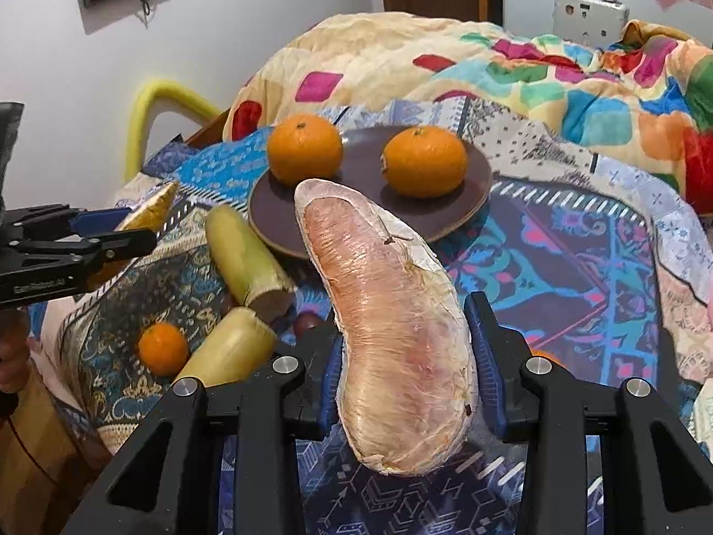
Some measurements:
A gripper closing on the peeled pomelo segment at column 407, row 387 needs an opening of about 3.6cm.
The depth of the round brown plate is 25.5cm.
